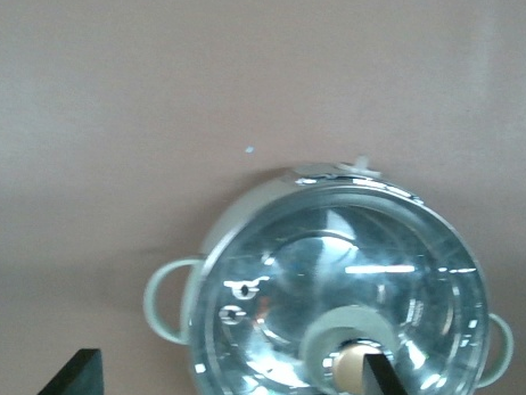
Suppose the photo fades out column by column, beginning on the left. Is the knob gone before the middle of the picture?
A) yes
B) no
B
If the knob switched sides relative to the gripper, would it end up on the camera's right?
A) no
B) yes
A
